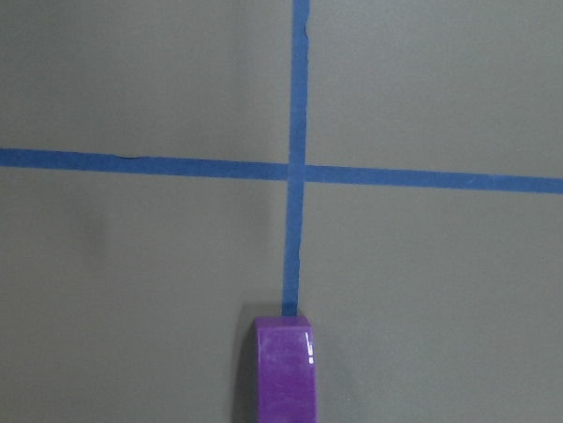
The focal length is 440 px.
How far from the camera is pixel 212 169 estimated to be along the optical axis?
24.9cm

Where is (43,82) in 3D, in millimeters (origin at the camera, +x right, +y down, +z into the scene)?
(-129, -70, 234)

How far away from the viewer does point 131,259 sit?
246mm

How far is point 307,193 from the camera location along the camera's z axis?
0.26 m

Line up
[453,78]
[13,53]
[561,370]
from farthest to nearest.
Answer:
[561,370]
[453,78]
[13,53]

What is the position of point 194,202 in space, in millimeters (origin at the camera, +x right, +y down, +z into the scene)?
(-50, -5, 249)

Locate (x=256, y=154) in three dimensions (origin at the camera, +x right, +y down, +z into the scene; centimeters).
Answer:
(-1.5, -3.3, 25.2)

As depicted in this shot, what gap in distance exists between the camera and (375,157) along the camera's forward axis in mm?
261

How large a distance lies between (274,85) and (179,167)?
0.236 feet

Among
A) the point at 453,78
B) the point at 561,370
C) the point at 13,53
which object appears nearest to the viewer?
the point at 13,53

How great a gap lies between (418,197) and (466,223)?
0.116 ft

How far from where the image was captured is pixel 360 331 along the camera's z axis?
10.48 inches

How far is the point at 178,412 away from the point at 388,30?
0.26 m

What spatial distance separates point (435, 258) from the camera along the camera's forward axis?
27.0 centimetres

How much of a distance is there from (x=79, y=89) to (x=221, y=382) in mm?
184

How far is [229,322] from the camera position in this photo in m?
0.26

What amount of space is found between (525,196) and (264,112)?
6.75 inches

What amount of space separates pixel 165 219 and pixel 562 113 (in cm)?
25.3

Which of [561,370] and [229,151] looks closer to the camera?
[229,151]

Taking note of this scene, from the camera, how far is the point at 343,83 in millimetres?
256

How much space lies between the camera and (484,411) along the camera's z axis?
0.918ft

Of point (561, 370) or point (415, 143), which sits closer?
point (415, 143)

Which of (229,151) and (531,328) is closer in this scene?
(229,151)
